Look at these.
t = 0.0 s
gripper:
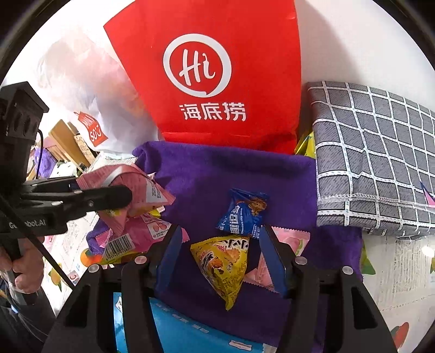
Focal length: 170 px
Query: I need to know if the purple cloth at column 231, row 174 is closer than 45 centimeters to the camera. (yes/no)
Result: Yes
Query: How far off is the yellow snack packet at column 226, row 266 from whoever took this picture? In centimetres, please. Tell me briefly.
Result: Approximately 12.9 centimeters.
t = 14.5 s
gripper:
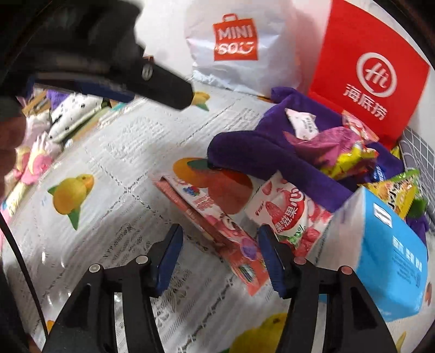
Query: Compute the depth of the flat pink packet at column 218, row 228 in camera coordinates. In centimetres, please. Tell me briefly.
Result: Looks like 11.8 centimeters.
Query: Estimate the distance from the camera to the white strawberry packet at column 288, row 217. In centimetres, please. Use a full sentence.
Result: The white strawberry packet at column 288, row 217 sits about 13.2 centimeters away.
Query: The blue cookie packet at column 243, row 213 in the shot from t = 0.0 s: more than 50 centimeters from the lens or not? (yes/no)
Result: No
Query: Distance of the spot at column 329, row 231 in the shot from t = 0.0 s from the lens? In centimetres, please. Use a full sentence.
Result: The spot at column 329, row 231 in the shot from t = 0.0 s sits about 14.9 centimeters away.
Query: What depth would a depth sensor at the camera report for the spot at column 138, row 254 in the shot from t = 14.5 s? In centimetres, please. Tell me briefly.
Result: Around 11.6 centimeters.
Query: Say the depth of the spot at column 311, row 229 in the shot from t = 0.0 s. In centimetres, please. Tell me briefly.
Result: Around 17.2 centimeters.
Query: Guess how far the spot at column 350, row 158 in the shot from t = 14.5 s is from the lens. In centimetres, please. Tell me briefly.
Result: Roughly 11.5 centimeters from the viewpoint.
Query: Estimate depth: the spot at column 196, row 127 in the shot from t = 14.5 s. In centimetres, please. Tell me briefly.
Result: Estimated at 21.8 centimeters.
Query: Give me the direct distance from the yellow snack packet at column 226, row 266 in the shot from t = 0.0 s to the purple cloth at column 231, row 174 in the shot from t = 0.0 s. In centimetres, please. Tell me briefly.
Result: They're about 14.3 centimeters apart.
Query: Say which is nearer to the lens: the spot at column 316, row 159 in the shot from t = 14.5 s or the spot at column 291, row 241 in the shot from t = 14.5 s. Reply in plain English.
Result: The spot at column 291, row 241 in the shot from t = 14.5 s, it seems.
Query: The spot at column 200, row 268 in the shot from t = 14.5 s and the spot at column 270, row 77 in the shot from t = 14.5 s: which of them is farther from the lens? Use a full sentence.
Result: The spot at column 270, row 77 in the shot from t = 14.5 s is further away.
